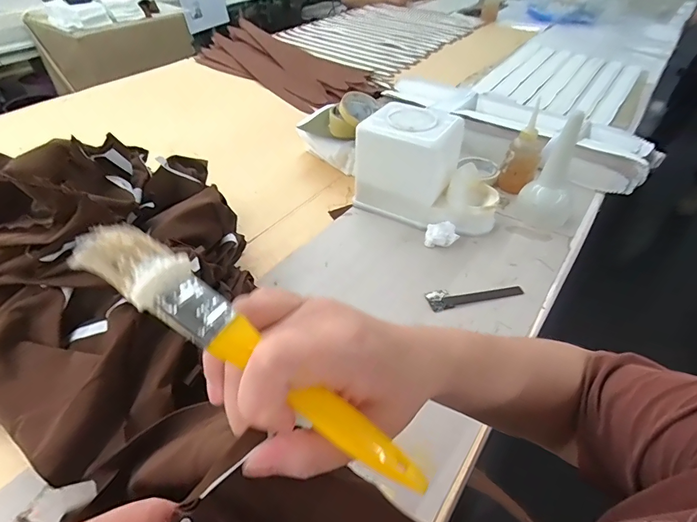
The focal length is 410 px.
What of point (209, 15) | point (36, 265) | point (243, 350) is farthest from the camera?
point (209, 15)

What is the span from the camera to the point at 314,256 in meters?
0.665

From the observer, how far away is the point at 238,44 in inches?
50.77

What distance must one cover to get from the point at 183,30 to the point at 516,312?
2113 millimetres

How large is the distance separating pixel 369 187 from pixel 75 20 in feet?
5.189

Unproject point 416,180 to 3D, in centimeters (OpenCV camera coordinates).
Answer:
(11.3, -13.3, 67.9)

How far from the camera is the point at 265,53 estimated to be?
4.128 feet

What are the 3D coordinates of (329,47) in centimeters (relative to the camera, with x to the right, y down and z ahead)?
(-6.7, -77.3, 148.2)

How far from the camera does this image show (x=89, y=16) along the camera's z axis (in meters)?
1.556

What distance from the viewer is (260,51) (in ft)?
4.142

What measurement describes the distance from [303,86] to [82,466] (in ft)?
3.401

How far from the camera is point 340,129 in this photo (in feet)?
2.638

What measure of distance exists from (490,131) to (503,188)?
146 millimetres

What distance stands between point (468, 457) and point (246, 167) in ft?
2.381

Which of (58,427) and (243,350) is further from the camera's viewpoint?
(58,427)

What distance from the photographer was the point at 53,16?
1.610 metres

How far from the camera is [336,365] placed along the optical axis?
171mm

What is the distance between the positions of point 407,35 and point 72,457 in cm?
168.8

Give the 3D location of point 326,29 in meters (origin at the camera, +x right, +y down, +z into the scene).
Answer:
(-0.084, -0.896, 1.586)

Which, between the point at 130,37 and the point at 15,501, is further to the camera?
the point at 130,37

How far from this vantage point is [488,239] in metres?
0.703

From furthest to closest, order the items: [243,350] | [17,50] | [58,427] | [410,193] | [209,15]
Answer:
[209,15] → [17,50] → [410,193] → [58,427] → [243,350]

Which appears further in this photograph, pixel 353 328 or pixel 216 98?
pixel 216 98
